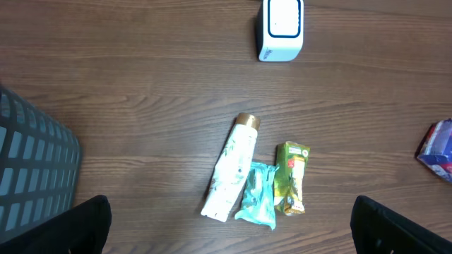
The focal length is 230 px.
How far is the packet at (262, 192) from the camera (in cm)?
43.7
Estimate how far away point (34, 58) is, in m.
0.453
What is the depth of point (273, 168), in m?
0.462
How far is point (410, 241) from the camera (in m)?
0.061
